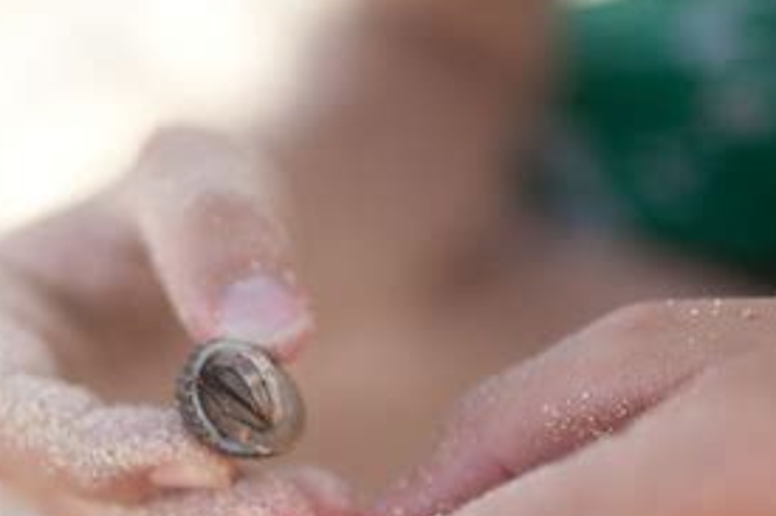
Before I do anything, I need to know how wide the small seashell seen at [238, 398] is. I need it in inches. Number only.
0.6

